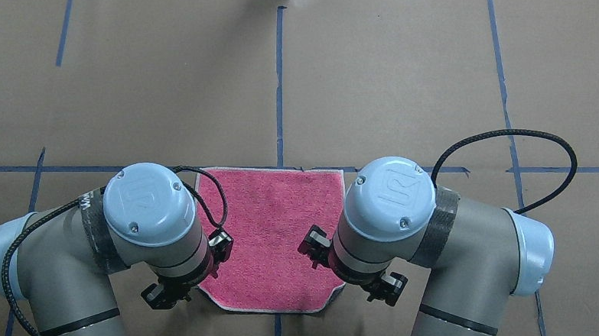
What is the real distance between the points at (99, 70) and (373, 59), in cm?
49.7
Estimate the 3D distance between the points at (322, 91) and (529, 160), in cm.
37.3
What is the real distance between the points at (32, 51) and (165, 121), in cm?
29.4
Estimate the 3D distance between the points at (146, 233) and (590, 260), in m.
0.708
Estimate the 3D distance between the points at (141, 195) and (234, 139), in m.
0.458
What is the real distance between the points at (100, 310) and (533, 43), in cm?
89.9
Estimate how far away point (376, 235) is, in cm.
49.0
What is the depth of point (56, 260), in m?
0.489
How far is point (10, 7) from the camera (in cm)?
101.7
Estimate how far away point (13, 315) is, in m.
0.804
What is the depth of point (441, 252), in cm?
49.3
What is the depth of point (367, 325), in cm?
80.5
